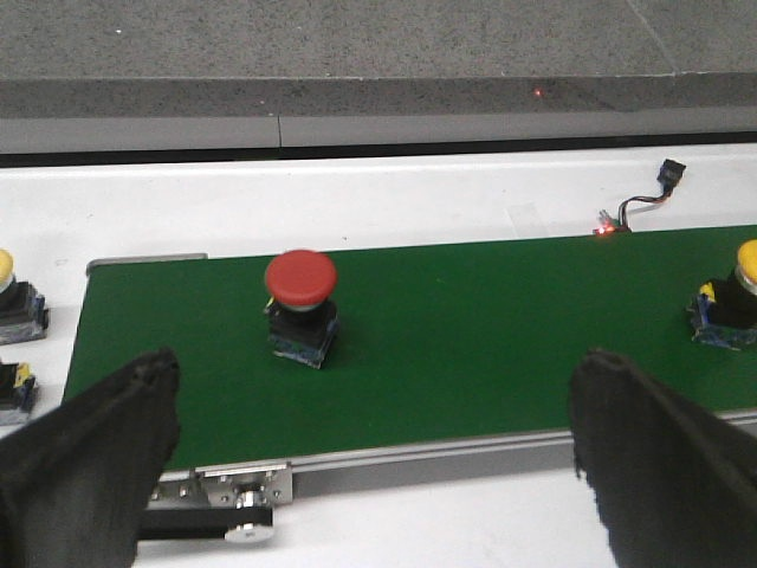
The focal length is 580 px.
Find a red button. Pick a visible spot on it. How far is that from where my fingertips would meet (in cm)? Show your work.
Where the fingertips would meet: at (377, 425), depth ≈ 11.6 cm
Red button: at (301, 277), depth ≈ 32.7 cm
Forward = object depth - fingertip depth = 32.7 - 11.6 = 21.1 cm
Right of the fingertips ≈ -4.4 cm
Down from the fingertips ≈ -2.3 cm
Straight-line distance = √(forward² + right² + down²) = √(21.1² + (-4.4)² + (-2.3)²) = 21.7 cm
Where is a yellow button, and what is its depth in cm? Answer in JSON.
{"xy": [6, 260], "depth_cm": 39.0}
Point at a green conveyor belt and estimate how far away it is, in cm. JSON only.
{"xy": [464, 337], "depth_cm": 38.6}
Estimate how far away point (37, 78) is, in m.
0.477
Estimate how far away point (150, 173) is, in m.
0.553
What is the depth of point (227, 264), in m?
0.407
